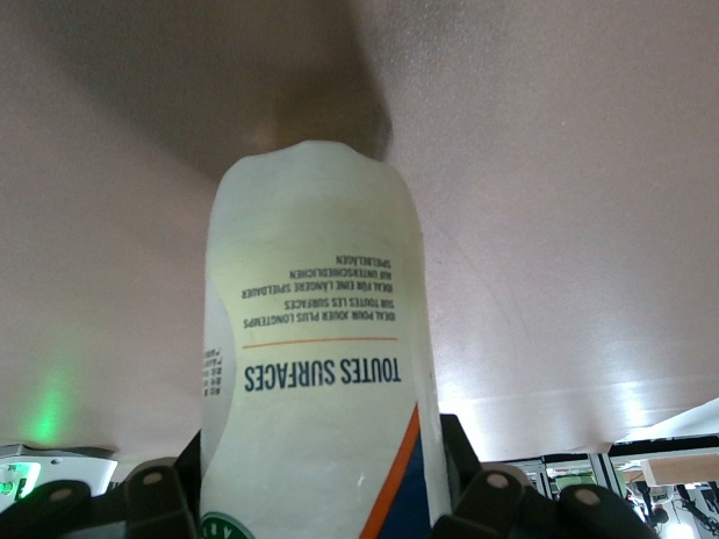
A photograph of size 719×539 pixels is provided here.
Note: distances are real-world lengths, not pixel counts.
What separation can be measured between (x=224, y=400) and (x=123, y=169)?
10.6 cm

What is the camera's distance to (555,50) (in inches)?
5.46

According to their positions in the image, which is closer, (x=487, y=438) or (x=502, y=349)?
(x=502, y=349)

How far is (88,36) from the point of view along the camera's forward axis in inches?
4.98

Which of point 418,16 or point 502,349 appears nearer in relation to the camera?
point 418,16

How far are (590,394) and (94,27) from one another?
63.0cm

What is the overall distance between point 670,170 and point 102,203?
0.796 feet

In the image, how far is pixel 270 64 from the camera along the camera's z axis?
0.137m

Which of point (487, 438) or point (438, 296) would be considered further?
point (487, 438)

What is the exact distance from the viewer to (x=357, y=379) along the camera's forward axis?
0.113 metres

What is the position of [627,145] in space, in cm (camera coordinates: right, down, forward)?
(10.7, -4.9, 17.8)

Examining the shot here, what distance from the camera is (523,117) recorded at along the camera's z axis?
16.2 centimetres

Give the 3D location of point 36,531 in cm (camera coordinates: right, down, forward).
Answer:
(-6.5, 5.3, 9.0)

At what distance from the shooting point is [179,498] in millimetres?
102

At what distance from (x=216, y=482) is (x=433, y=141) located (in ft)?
0.436

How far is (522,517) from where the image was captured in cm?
10.3

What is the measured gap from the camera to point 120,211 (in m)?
0.194

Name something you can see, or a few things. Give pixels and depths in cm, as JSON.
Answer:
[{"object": "can", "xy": [321, 364], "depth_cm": 11.2}]
